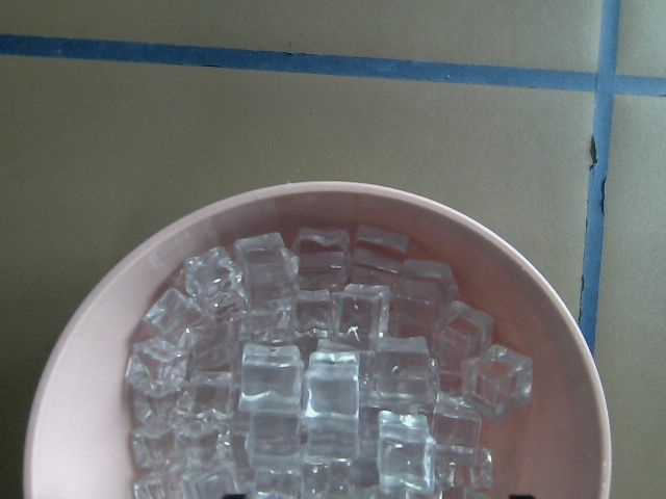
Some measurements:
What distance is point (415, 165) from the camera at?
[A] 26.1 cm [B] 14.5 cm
A
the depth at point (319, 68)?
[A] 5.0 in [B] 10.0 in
B
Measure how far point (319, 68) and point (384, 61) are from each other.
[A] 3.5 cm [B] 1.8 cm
A
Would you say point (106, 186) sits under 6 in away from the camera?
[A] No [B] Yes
A
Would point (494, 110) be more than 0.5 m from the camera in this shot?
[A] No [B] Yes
A
